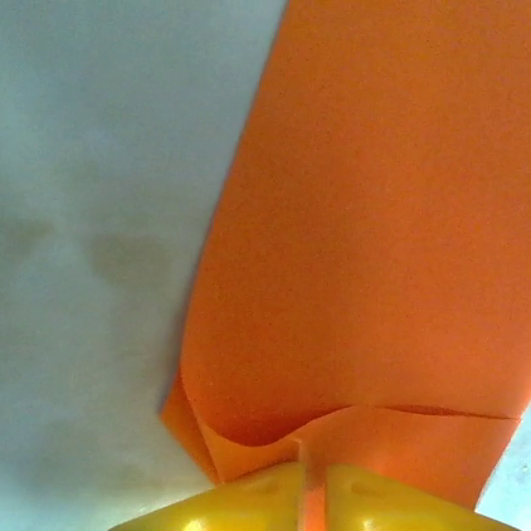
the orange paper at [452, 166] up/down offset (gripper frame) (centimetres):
6 up
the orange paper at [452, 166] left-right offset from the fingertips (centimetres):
2 right
